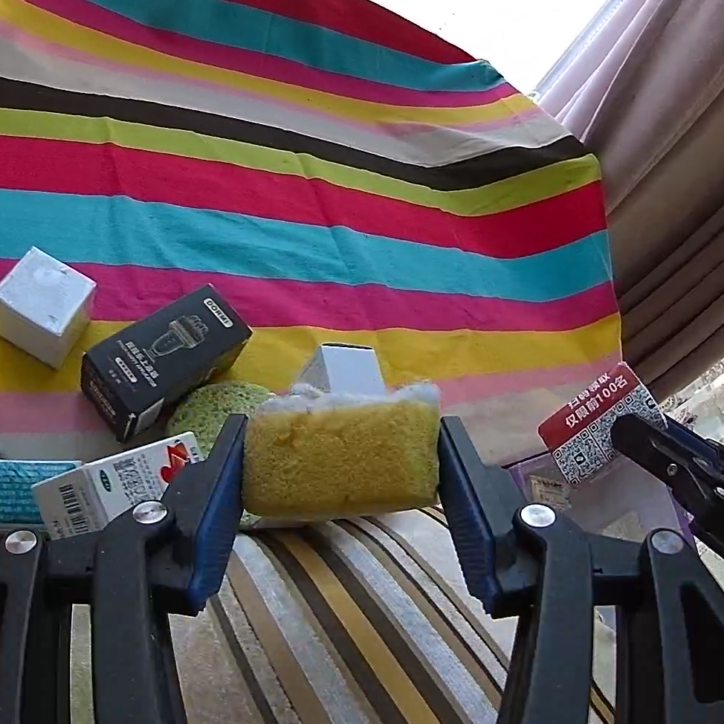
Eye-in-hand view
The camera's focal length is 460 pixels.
Input: From the barcoded medicine box @ column 79, row 501 to the black box @ column 165, row 354: what is the 3D move in camera-relative left/right, up/down and forward/back?
Options: 4mm to the right, then 42mm down, then 80mm forward | 4mm to the right, then 42mm up, then 80mm forward
Output: 4mm to the right, then 42mm up, then 80mm forward
Input: Picture-wise, does getting the small white cube @ column 41, row 299 to the yellow sponge require moving it down or up?
Options: up | down
Output: down
Input: What is the depth of the yellow sponge relative to the black box @ column 165, row 354, as seen from the camera: farther or closer?
Options: farther | closer
Output: closer
Input: Could you check if the yellow sponge is to the left or right of the small white cube @ column 41, row 299 in this image?
Options: right | left
Output: right
Input: Answer farther or closer: relative to the camera, which way must the small white cube @ column 41, row 299 move to reach the barcoded medicine box @ column 79, row 501?
Options: closer | farther
Output: closer
